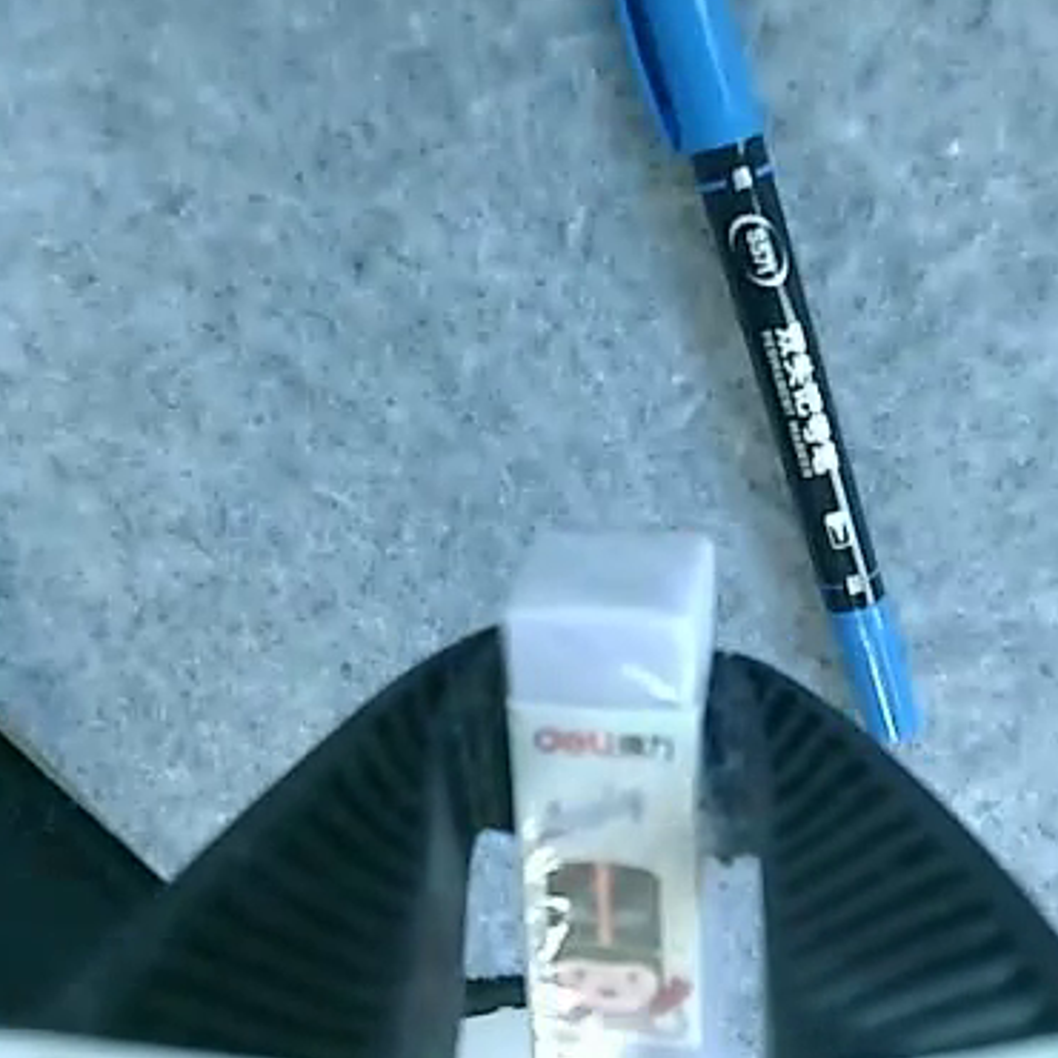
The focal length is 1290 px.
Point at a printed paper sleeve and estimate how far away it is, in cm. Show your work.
Position in the image: (613, 850)
Edge pixels: (525, 914), (699, 908)
Apparent span = √((699 − 525)² + (914 − 908)²) = 174 px
Physical span ≈ 1.6 cm
Depth = focal length × physical span ÷ apparent span = 1290 × 1.6 ÷ 174 = 11.9 cm
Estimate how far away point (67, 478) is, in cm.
20.9
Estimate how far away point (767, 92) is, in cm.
19.2
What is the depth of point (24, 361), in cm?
20.4
